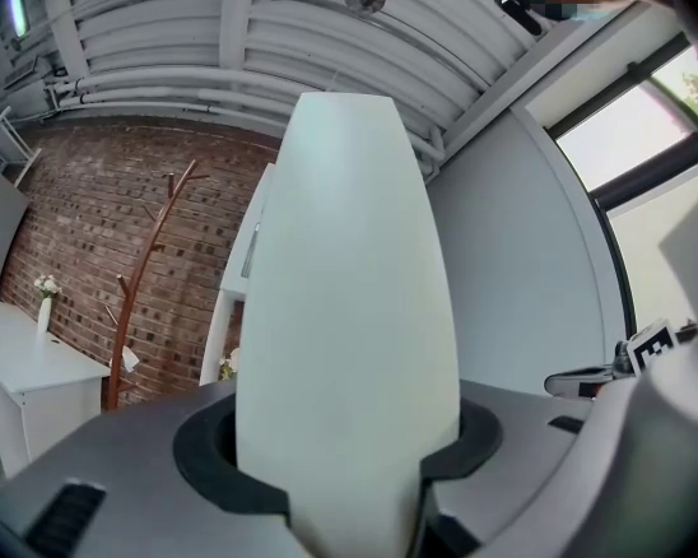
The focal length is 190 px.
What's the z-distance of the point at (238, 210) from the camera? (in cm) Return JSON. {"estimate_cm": 102.4}
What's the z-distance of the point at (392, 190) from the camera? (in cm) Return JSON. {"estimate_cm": 9.2}
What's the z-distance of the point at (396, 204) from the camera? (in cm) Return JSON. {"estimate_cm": 8.9}
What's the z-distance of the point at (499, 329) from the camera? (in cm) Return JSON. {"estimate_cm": 91.2}
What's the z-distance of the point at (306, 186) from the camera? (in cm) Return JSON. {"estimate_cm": 8.7}
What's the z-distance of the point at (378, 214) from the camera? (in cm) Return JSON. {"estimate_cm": 8.6}
